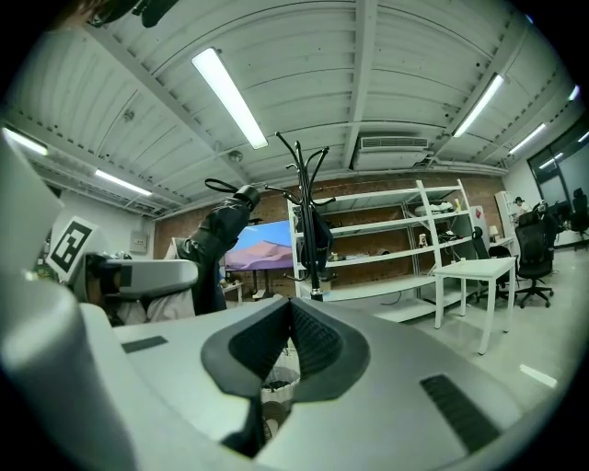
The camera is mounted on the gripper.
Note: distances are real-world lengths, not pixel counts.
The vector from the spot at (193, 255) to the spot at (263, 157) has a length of 101.2 in.
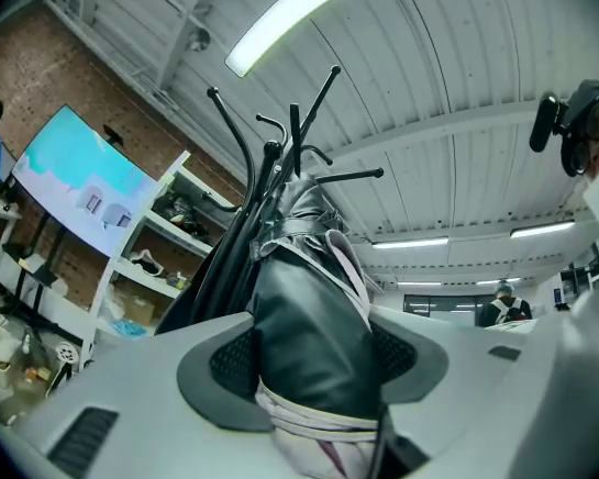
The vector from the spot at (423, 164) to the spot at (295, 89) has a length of 62.2 in.
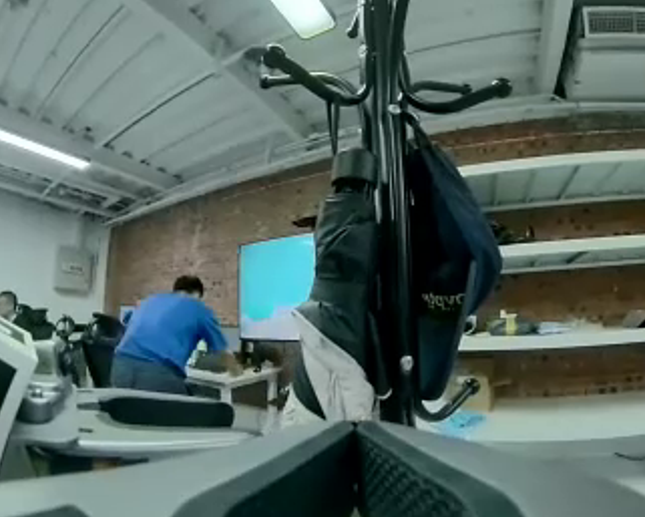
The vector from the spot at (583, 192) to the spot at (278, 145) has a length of 100.5 in.
